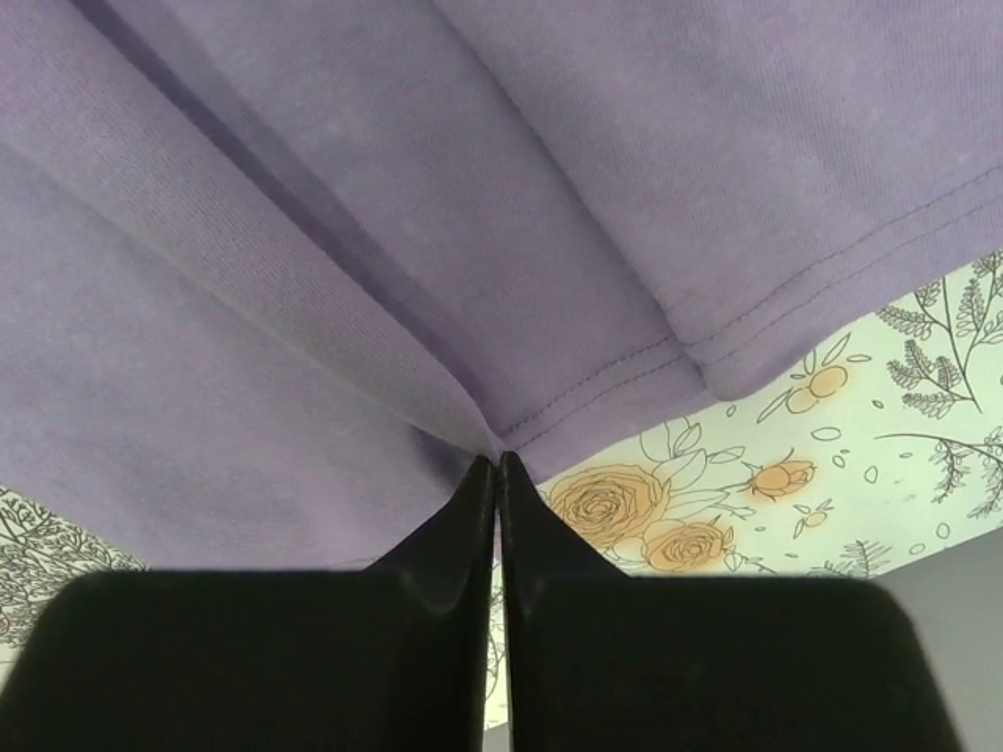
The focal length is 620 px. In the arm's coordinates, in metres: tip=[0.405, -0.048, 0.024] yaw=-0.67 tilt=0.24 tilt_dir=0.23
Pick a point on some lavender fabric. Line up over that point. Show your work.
Lavender fabric: at (333, 249)
Spot straight below the gripper: (492, 441)
Offset right in the picture ≈ -0.029 m
Offset up in the picture ≈ 0.055 m
Picture right, in the arm's axes = (cos(yaw), sin(yaw)) = (cos(-0.67), sin(-0.67)) = (0.784, -0.621)
Picture up, in the arm's axes = (-sin(yaw), cos(yaw)) = (0.621, 0.784)
Move = offset right × picture right + offset up × picture up = -0.029 × (0.784, -0.621) + 0.055 × (0.621, 0.784) = (0.011, 0.061) m
Goal = tip + move = (0.405, -0.048) + (0.011, 0.061) = (0.416, 0.013) m
Length of the move = √(0.011² + 0.061²) = 0.062 m
Lined up already (within 0.02 m)? 0.062 ≥ 0.02, so no
